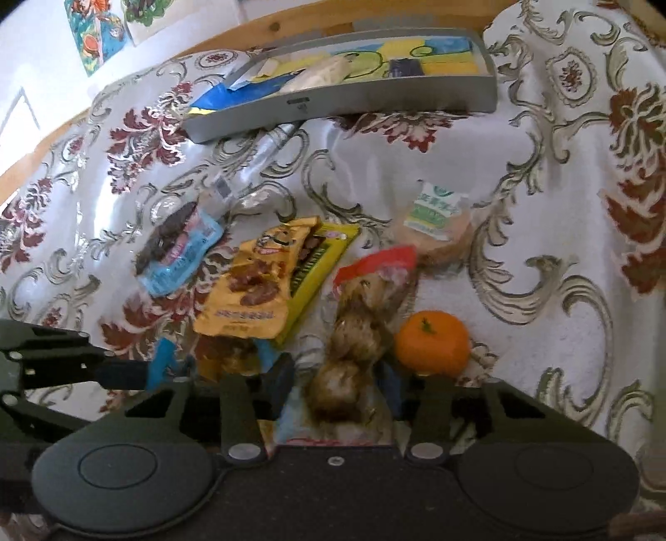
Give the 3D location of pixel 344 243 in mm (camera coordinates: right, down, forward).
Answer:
(5, -31, 217)

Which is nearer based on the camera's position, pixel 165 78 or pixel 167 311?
pixel 167 311

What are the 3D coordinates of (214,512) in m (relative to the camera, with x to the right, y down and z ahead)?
(-0.020, 0.036, 0.038)

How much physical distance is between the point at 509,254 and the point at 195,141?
366mm

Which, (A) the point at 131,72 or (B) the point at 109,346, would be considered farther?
(A) the point at 131,72

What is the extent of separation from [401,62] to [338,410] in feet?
1.221

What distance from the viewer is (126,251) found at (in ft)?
0.913

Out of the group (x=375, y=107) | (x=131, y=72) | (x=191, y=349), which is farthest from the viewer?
(x=131, y=72)

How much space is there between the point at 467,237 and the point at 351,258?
0.251 feet

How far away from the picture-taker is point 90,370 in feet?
0.433

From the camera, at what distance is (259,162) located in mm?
261

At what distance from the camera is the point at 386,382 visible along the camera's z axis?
0.111m

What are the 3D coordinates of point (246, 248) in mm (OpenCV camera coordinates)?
(-62, -26, 206)

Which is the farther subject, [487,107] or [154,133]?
[154,133]

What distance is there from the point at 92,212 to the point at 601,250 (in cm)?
47.2

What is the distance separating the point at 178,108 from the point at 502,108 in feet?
1.293

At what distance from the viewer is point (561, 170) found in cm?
17.9

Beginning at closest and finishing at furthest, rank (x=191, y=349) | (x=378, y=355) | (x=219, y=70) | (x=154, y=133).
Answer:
(x=378, y=355), (x=191, y=349), (x=154, y=133), (x=219, y=70)

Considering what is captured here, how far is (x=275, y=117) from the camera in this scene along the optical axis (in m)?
0.284

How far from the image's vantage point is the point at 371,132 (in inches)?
9.11

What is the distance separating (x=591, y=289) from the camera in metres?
0.107

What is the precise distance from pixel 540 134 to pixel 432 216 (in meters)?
0.124

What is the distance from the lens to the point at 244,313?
17.7cm
